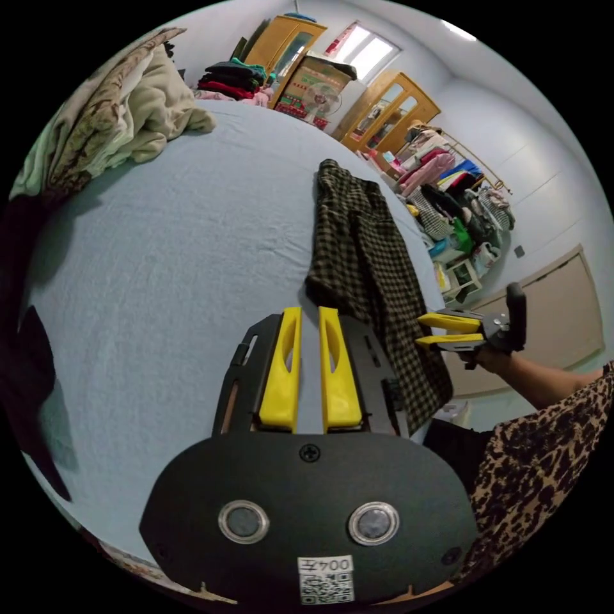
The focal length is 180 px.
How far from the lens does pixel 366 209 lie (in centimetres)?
42.6

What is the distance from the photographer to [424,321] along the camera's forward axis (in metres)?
0.36

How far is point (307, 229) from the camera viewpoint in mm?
320

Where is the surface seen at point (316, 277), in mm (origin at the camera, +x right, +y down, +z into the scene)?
(11, -51, 259)

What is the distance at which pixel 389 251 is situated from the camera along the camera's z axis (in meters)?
0.41

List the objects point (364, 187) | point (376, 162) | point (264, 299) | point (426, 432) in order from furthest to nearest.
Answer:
point (376, 162) > point (364, 187) > point (426, 432) > point (264, 299)

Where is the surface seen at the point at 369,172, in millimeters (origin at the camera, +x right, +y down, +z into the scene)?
(291, -669, 677)

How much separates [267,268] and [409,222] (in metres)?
0.71

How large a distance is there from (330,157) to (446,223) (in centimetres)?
145.2

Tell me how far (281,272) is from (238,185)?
0.682 feet

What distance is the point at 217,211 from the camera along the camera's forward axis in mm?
243

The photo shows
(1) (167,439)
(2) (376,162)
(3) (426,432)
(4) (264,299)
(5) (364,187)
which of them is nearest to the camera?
(1) (167,439)

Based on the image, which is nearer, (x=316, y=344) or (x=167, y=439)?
(x=167, y=439)

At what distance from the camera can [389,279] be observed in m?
0.39

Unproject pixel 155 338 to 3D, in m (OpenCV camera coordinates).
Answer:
(-0.169, 0.028, 0.156)

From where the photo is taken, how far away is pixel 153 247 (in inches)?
7.06

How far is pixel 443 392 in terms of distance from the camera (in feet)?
1.04

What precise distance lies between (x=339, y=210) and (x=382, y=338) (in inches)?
10.48

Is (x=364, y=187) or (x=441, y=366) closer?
(x=441, y=366)

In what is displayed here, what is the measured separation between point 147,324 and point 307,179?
46.6 centimetres

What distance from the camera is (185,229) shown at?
0.21 m

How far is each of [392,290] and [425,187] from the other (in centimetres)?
175.4

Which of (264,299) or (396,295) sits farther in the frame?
(396,295)
